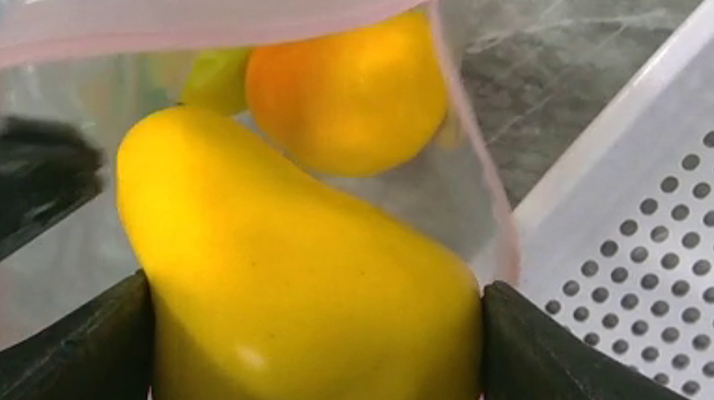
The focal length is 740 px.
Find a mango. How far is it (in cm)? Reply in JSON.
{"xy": [316, 367], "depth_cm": 11.5}
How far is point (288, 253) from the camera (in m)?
0.12
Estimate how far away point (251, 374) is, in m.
0.12
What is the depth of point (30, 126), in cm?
15.8
